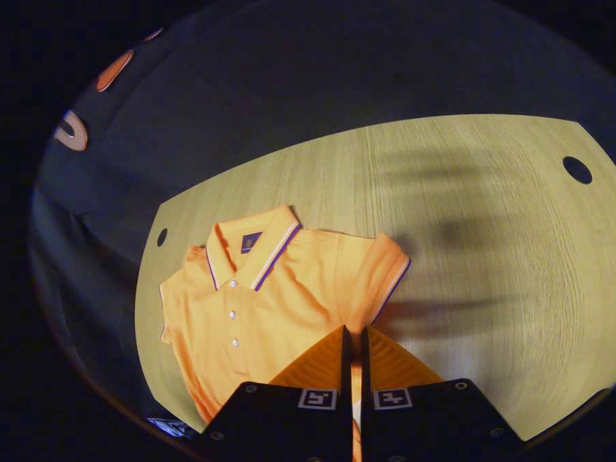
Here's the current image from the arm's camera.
(1) How far do you reckon point <240, 351> is from the wooden table located at <514, 273>? [cm] Answer in JSON.
Solution: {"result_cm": 32.1}
(2) Measure how far the collar located at <253, 249> and the orange polo shirt located at <253, 308> are from each other. [cm] Answer in JSON.
Solution: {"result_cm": 8.6}
(3) What's the z-distance of the orange polo shirt located at <253, 308> from the camera? [cm] Answer in JSON.
Solution: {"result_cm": 25.2}
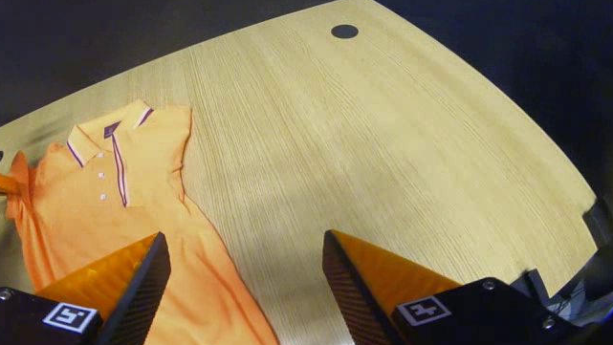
(4) How far do you reckon point <167, 35> is from the shirt located at <136, 230>? [cm] Answer in JSON.
Solution: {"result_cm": 44.5}
(5) Measure how far point <310, 128> and point <248, 287> are from each other. [cm] Answer in JSON.
Solution: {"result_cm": 23.7}
(6) What's the z-distance of point <226, 309> from the camera? [cm] Answer in JSON.
Solution: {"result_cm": 27.8}
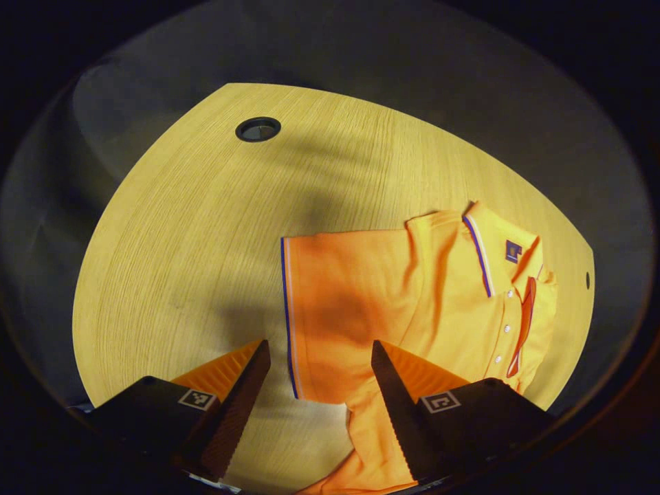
(7) How far do you reckon point <322, 199> is from the wooden table located at <192, 227>? [cm] Answer in JSON.
Solution: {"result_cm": 12.5}
(8) Measure how far the orange polo shirt located at <405, 302> and the blue-and-white cuff located at <287, 309> are from each other. [cm] Answer in JSON.
Solution: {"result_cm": 10.1}
(9) What's the z-distance of the blue-and-white cuff located at <287, 309> from the camera? [cm] Answer in JSON.
Solution: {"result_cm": 16.5}
